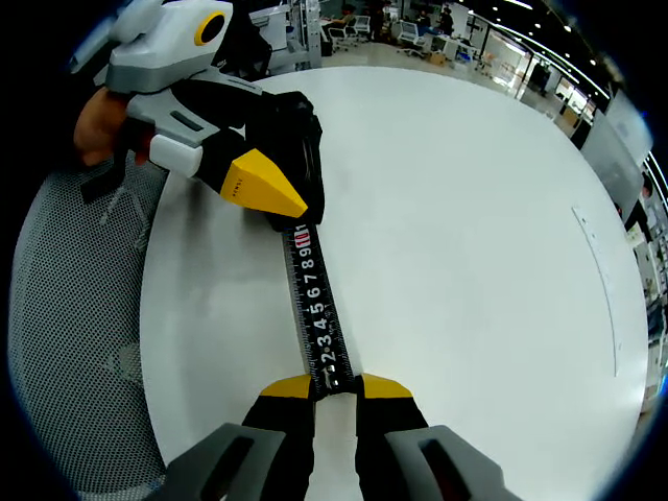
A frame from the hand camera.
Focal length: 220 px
sensor-to-spot at pixel (324, 368) distance	11 cm.
the spot at pixel (154, 318) camera distance	13 cm.
the spot at pixel (375, 343) observed depth	13 cm.
d_depth(the spot at pixel (458, 218), the spot at pixel (387, 300))	3 cm.
range the spot at pixel (375, 343) to the spot at pixel (484, 103)	52 cm.
